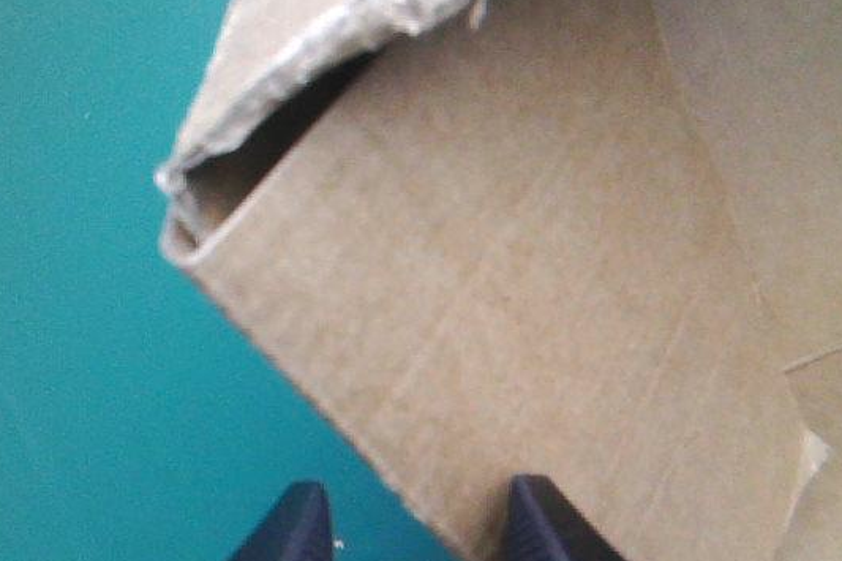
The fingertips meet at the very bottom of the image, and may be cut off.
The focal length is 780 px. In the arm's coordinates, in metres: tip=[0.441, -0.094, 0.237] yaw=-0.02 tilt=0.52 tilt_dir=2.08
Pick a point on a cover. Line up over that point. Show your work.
Cover: at (514, 291)
Where the gripper would land: (422, 536)
Offset right in the image: about 0.013 m
Offset up in the image: about 0.039 m
Image right, in the arm's axes = (cos(yaw), sin(yaw)) = (cos(-0.02), sin(-0.02)) = (1.000, -0.020)
Image up, in the arm's axes = (-sin(yaw), cos(yaw)) = (0.020, 1.000)
Move = offset right * image right + offset up * image up = 0.013 * (1.000, -0.020) + 0.039 * (0.020, 1.000) = (0.014, 0.039) m
Target = tip + move = (0.441, -0.094) + (0.014, 0.039) = (0.455, -0.055) m
Length of the move = sqrt(0.014^2 + 0.039^2) = 0.041 m
Lined up before the move (within 0.02 m)? 0.041 >= 0.02, so no
